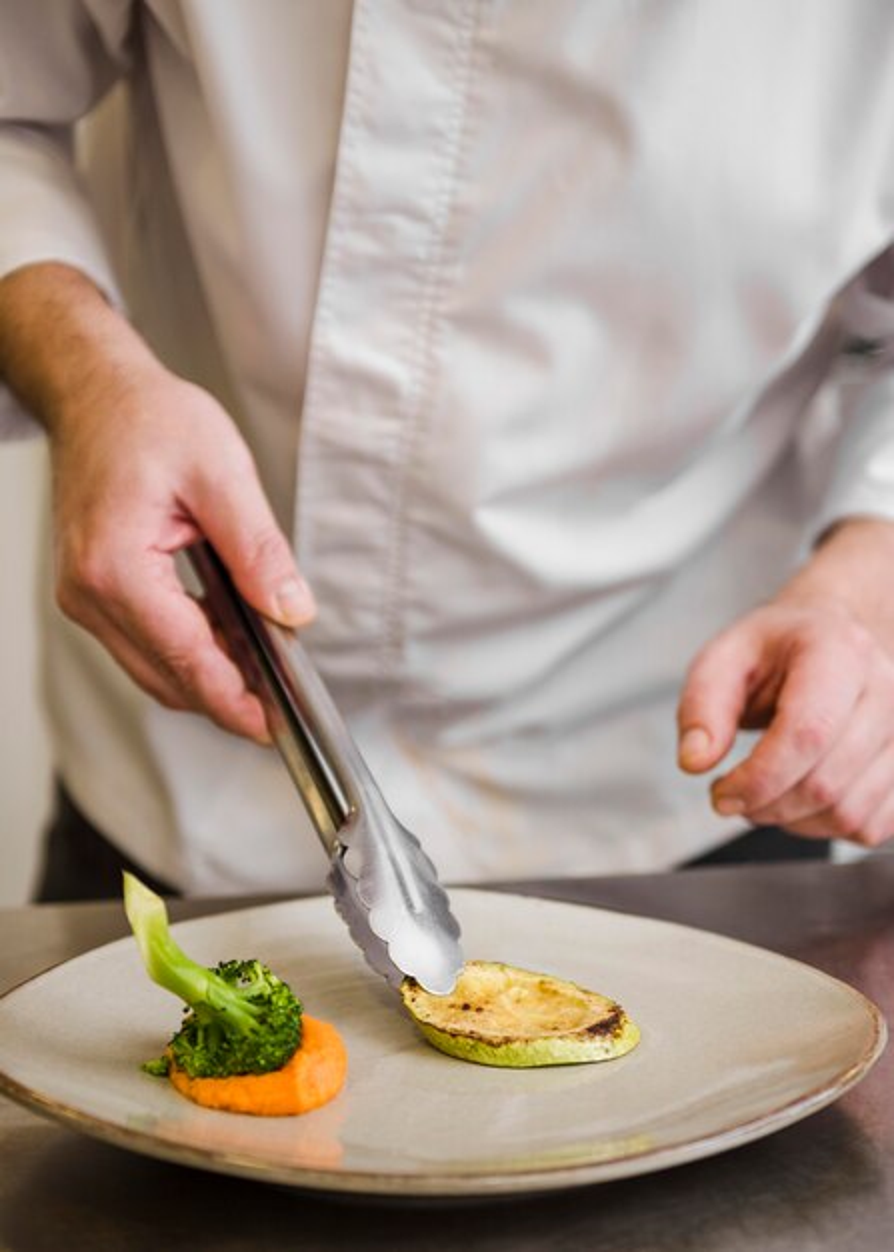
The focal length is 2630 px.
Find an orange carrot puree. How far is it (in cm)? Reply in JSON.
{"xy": [279, 1085], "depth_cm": 79.1}
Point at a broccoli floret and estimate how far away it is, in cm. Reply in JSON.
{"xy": [215, 1001], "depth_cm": 80.5}
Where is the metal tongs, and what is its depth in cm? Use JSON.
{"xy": [341, 799], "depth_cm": 89.7}
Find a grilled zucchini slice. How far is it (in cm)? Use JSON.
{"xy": [519, 1019], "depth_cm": 85.5}
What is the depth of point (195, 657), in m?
1.019
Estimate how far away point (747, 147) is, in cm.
112.9
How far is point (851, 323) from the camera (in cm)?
125.3
